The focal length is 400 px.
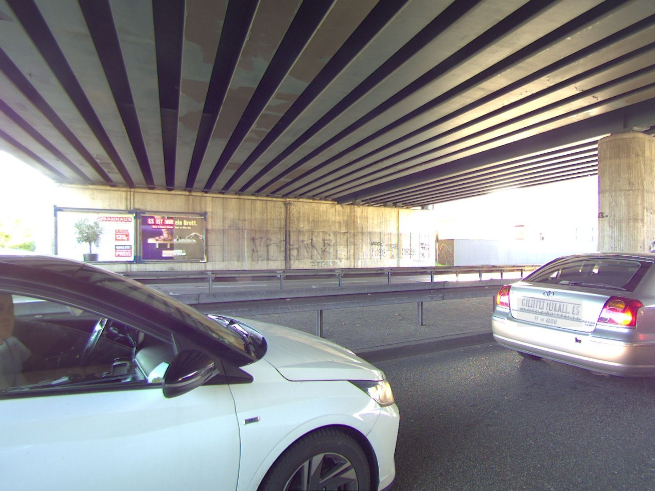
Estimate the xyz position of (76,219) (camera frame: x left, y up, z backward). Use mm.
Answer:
(13327, 1310, -21620)

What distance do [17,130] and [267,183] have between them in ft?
41.6

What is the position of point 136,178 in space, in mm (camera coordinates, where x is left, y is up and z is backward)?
(10628, 3590, -22706)

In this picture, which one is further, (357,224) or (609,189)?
(357,224)

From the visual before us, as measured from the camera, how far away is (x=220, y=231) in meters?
25.5

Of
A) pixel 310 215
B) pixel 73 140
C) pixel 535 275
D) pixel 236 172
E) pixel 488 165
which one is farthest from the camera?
pixel 310 215

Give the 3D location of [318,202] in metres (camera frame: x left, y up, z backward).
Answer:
(0.64, 2.97, -28.91)

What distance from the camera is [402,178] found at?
2486 cm

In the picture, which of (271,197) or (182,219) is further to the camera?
(271,197)

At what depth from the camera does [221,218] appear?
25.5 metres

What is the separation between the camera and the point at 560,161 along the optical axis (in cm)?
1797

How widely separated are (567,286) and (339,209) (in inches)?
1014

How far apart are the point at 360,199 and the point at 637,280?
28386 mm

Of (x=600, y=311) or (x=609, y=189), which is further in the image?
(x=609, y=189)

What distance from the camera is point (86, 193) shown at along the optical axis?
21.9 meters

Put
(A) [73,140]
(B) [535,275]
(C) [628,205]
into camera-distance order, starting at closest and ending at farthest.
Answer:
(B) [535,275] → (C) [628,205] → (A) [73,140]

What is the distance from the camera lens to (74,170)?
2030 cm

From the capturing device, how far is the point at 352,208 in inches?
1193

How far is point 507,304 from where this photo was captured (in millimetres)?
4872

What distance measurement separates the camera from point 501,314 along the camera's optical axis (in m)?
4.82

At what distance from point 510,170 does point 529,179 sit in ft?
10.1

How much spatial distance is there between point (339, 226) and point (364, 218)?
92.1 inches

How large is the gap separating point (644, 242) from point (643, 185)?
1.66 m
